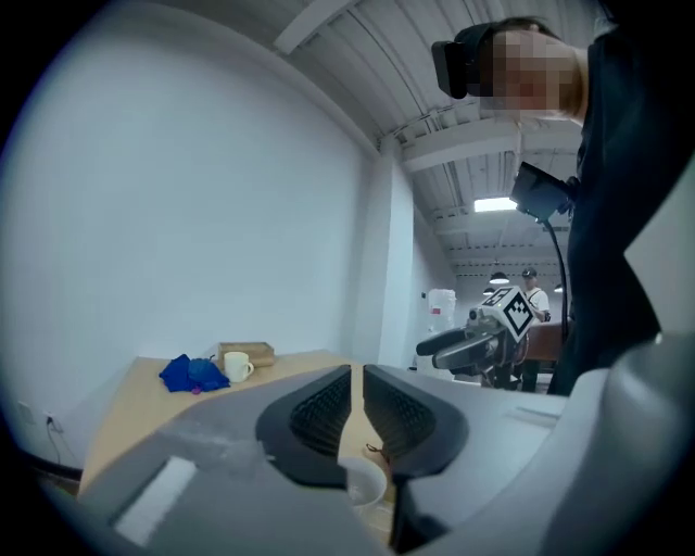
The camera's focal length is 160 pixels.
[INFO] camera range to the spot at pixel (444,146): 102.9 centimeters.
[INFO] depth to the spot at pixel (427,290): 227.0 centimeters.
[INFO] true distance the spot at pixel (444,146) to the spot at pixel (450,227): 151.3 centimeters.
[INFO] viewer distance to the spot at pixel (261,152): 67.6 centimeters.
